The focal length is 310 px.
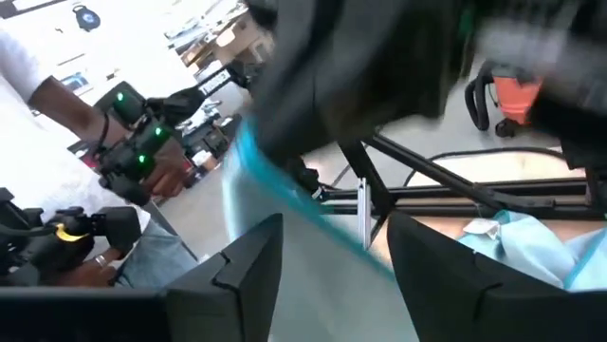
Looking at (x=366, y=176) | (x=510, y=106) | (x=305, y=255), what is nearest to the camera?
(x=305, y=255)

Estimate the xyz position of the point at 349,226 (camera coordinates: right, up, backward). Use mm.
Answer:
(107, -124, -713)

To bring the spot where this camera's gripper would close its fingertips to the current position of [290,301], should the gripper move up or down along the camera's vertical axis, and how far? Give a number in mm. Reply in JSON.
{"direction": "down", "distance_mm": 35}

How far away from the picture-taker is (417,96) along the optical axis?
11.8cm

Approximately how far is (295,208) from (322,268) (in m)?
0.030

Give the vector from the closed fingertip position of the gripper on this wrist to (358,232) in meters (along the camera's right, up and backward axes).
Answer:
(0.101, -0.103, -0.520)

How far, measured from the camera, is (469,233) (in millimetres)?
503

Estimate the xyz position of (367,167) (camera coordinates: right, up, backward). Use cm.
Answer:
(12.9, 1.1, -61.6)

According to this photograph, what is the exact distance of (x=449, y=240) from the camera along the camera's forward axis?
8.1cm

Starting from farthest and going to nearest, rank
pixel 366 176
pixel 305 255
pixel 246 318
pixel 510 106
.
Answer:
pixel 510 106, pixel 366 176, pixel 305 255, pixel 246 318

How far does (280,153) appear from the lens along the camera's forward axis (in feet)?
0.345

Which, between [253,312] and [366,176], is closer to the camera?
[253,312]

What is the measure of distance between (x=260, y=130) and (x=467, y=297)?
0.073 m

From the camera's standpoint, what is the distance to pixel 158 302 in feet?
0.114

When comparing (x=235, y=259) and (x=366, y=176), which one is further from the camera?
(x=366, y=176)

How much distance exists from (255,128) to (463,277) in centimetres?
7.2

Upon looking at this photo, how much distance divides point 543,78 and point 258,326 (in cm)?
11.6

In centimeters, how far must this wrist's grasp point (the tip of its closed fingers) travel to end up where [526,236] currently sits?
41.8

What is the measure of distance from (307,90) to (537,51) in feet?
0.227

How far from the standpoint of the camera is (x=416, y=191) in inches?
25.16

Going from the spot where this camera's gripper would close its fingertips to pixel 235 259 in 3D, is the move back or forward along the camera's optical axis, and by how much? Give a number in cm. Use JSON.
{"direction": "back", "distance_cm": 3.9}

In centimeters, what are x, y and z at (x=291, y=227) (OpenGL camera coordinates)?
(-0.4, -1.9, -11.0)

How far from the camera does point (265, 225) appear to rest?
0.301ft

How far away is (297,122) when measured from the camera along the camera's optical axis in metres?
0.100

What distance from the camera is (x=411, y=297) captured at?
0.286 ft

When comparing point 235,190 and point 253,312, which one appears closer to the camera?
point 253,312

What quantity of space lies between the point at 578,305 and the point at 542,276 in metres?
0.423
